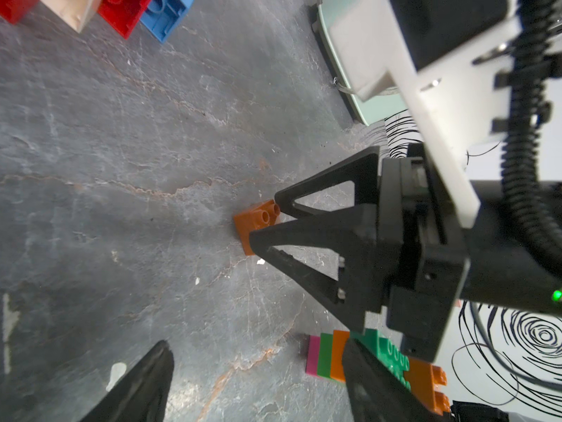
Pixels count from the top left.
Camera view: the green brick at (330, 336) left or right of the gripper? Right
How far ahead along the tool axis is the green brick at (330, 336) from the TCP? 7.3cm
